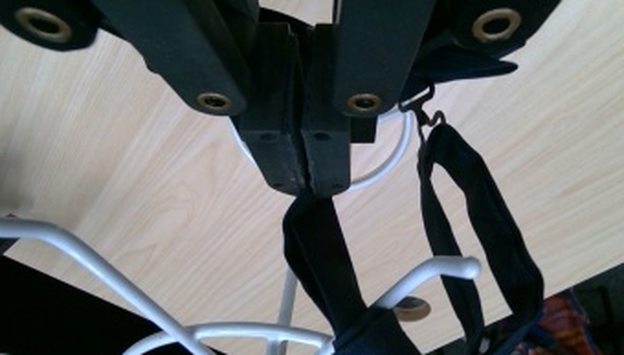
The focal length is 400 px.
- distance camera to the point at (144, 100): 313mm
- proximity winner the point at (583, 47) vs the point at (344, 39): the point at (344, 39)
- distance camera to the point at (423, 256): 385mm
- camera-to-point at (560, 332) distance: 897mm
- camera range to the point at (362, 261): 401mm
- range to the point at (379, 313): 88mm
